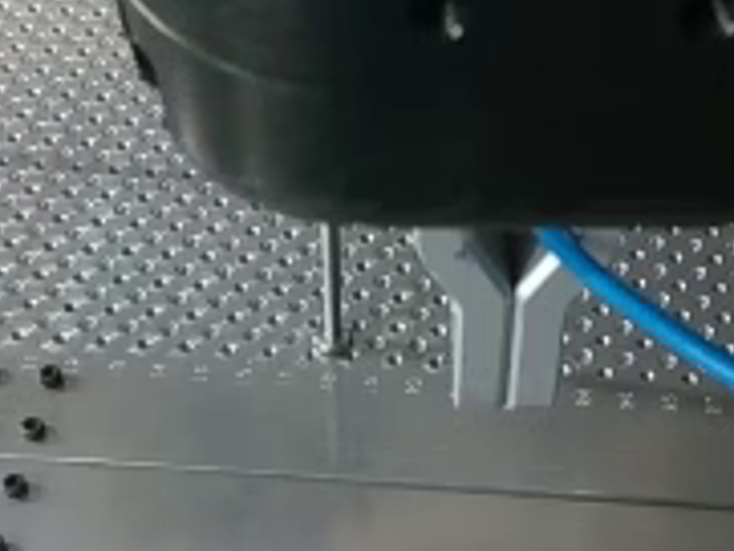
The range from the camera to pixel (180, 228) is 64.7 cm.
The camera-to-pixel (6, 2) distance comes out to 78.3 cm.
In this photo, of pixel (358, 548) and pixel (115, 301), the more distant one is pixel (115, 301).
